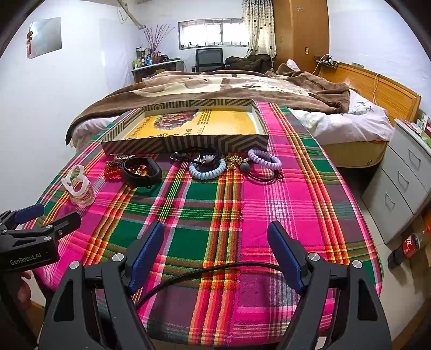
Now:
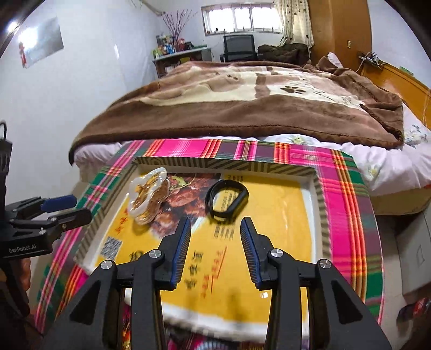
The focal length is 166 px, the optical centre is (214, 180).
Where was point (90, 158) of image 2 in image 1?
[91, 129]
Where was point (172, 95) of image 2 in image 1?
[157, 89]
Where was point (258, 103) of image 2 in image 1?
[221, 92]
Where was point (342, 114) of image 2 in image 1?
[288, 97]
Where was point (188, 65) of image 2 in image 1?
[165, 73]
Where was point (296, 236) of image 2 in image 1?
[244, 122]
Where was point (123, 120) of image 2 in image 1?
[119, 104]
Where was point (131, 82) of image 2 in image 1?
[113, 89]
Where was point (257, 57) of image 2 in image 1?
[225, 67]
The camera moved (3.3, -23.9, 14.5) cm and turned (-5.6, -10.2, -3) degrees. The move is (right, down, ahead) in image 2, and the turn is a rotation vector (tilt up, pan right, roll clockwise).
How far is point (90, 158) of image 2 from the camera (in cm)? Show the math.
Same point in image 1: (91, 129)
Lens distortion: too large to triangulate
Depth ~ 50.2 cm
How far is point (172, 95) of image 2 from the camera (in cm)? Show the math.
Same point in image 1: (157, 89)
Lens distortion: too large to triangulate
Depth ~ 67.5 cm
